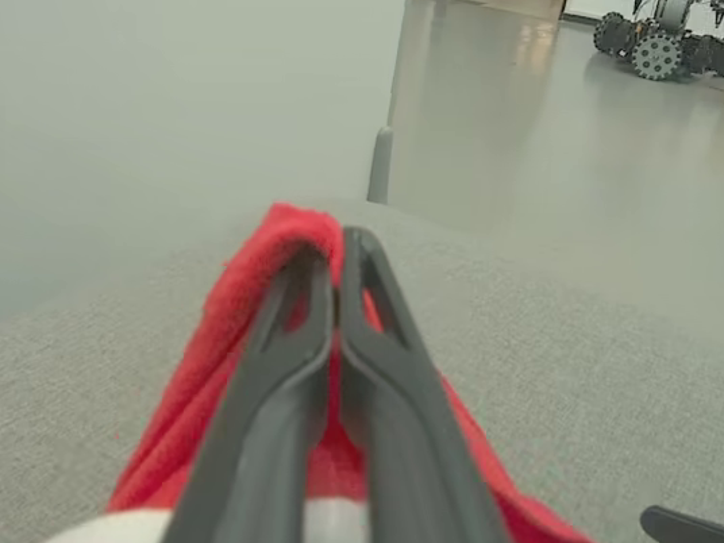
**Question:** Work out which of pixel (14, 513) and pixel (616, 41) is closer to the camera.
**Answer:** Pixel (14, 513) is closer.

**Question:** Work out which of pixel (76, 396) and pixel (14, 162) is closer to the camera.
**Answer:** Pixel (76, 396) is closer.

**Question:** Work out which of pixel (289, 141) and pixel (138, 58) is closer to the camera.
**Answer:** Pixel (138, 58) is closer.

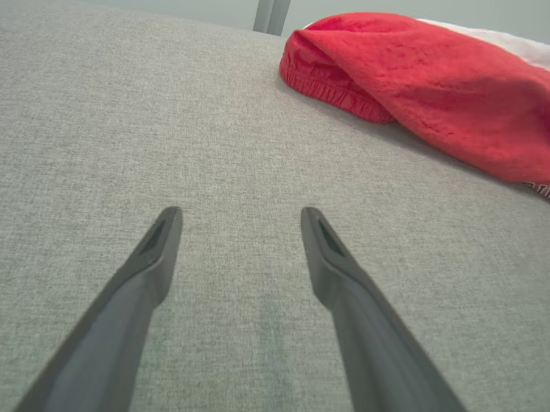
**Question:** Work out which of pixel (123, 14) and pixel (91, 89) is closer to the camera.
**Answer:** Pixel (91, 89) is closer.

**Question:** Work out which of pixel (455, 155) and pixel (320, 181) is closer to the camera.
**Answer:** Pixel (320, 181) is closer.

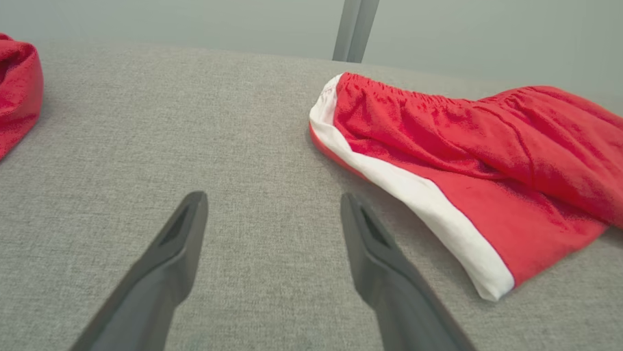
**Question:** Work out which of pixel (219, 260) and pixel (174, 147) is closer to the camera.
**Answer:** Pixel (219, 260) is closer.

